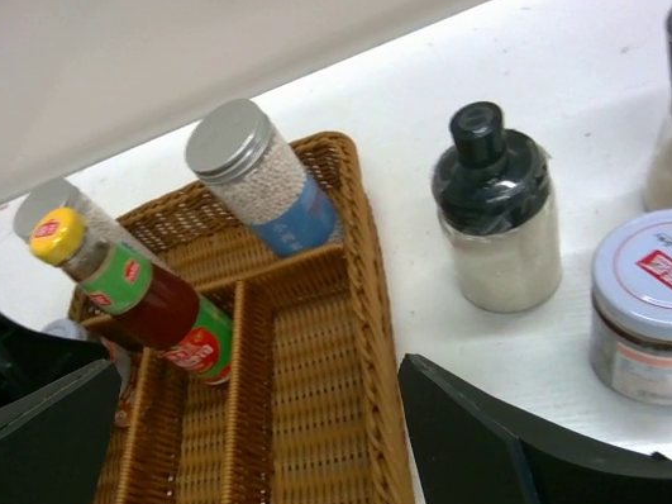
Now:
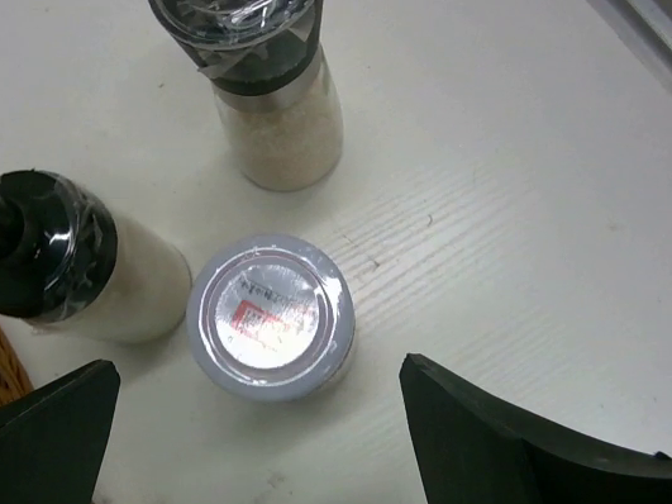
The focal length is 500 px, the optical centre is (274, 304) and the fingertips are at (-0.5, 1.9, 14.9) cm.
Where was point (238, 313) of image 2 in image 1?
[648, 259]
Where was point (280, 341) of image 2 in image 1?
out of view
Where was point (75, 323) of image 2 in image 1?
[482, 246]
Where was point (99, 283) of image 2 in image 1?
[526, 215]
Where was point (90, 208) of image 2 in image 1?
[545, 163]
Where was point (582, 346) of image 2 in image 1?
out of view
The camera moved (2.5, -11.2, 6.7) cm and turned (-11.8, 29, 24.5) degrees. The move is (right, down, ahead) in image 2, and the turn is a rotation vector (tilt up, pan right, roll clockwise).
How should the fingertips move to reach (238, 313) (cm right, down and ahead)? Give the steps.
In image 1: (648, 259)
Lens distortion: small
Corrected for the turn = (648, 259) rotated by (11.8, -29, -24.5) degrees = (296, 87)
Disparity in y = 87 − 313 = -226 px
Pixels from centre = 87 − 304 = -217 px
Depth = (focal length × move down − pixels from centre × move ahead) ÷ disparity = (500 × (-11.2) − (-217) × 6.7) ÷ (-226) = (-5600 − (-1453.9)) ÷ (-226) = -4146.1 ÷ (-226) = 18.3 cm
Right of the camera = (x − centre x) × depth ÷ focal length = (238 − 274) × 18.3 ÷ 500 = -1.3 cm
Down from the camera = (y − centre y) × depth ÷ focal length = (313 − 304) × 18.3 ÷ 500 = 0.3 cm
From the fingertips = (right, down, depth) − fingertips = (-1.3, 0.3, 18.3) − (-0.5, 1.9, 14.9) = (-0.8, -1.6, 3.4) cm
Between the fingers? no
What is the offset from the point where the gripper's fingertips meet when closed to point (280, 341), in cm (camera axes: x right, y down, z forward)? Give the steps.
In image 1: out of view, so can't triangulate
Depth by eye ≈ 17.8 cm
Right of the camera = (x − centre x) × depth ÷ focal length = (280 − 274) × 17.8 ÷ 500 = 0.2 cm
Down from the camera = (y − centre y) × depth ÷ focal length = (341 − 304) × 17.8 ÷ 500 = 1.3 cm
From the fingertips = (right, down, depth) − fingertips = (0.2, 1.3, 17.8) − (-0.5, 1.9, 14.9) = (0.7, -0.6, 2.9) cm
Between the fingers? no
